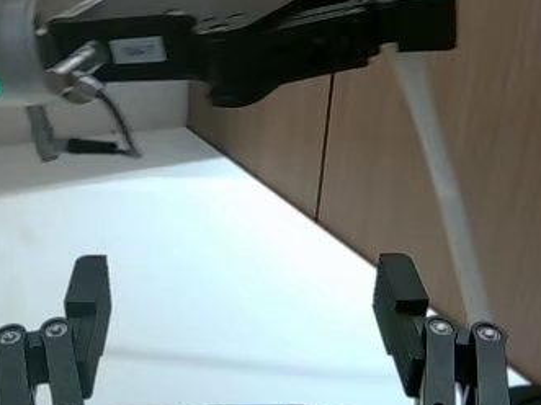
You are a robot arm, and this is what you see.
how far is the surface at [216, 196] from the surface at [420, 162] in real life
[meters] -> Around 0.27 meters.
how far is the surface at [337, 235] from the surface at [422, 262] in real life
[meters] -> Around 0.12 meters.
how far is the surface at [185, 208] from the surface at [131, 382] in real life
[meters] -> Around 0.29 meters.
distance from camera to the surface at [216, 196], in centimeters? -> The depth is 76 centimeters.
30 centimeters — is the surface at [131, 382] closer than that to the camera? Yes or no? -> no
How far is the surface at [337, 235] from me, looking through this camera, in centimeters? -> About 70 centimeters from the camera.
